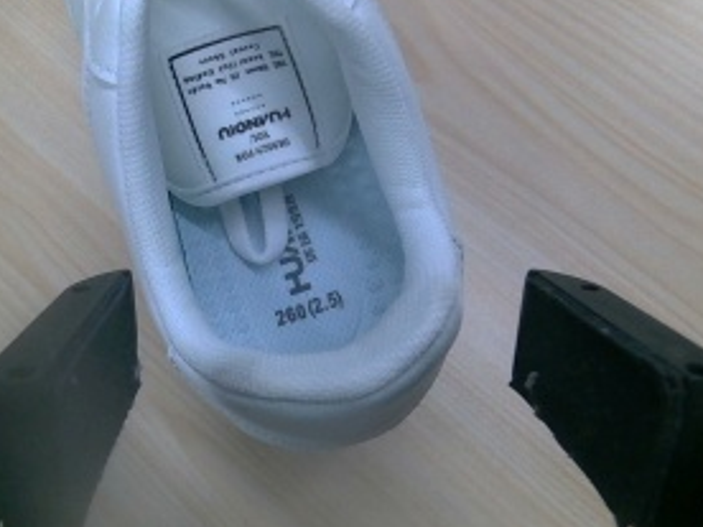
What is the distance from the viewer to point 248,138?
0.509 feet

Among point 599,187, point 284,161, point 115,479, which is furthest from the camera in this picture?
point 599,187

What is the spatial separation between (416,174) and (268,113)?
4.8 centimetres

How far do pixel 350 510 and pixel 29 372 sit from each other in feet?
0.529

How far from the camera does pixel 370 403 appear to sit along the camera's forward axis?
107mm

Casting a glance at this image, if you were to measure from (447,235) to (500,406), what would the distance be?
0.106 metres

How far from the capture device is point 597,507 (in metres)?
0.211

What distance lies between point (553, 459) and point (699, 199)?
119 mm

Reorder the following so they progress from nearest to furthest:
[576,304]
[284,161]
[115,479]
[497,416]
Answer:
[576,304] → [284,161] → [115,479] → [497,416]

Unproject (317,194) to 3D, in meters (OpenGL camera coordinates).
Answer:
(-0.011, 0.022, -0.177)

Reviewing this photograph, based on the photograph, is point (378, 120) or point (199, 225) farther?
point (199, 225)

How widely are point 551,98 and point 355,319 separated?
0.139 meters

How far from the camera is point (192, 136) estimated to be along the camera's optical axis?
6.09 inches

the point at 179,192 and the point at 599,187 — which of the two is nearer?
the point at 179,192

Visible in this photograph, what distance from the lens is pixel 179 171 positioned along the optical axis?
16.0cm

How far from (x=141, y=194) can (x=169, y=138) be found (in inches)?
1.53

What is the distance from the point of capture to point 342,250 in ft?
0.573

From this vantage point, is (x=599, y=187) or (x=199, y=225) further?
(x=599, y=187)

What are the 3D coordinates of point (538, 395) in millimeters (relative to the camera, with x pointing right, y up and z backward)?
(32, -23, -101)

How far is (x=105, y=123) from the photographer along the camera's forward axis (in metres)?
0.121

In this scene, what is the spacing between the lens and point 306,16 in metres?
0.166

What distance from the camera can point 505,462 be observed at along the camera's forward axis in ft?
0.690

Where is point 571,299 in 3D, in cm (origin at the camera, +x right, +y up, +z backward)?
(3.5, -0.6, -9.4)
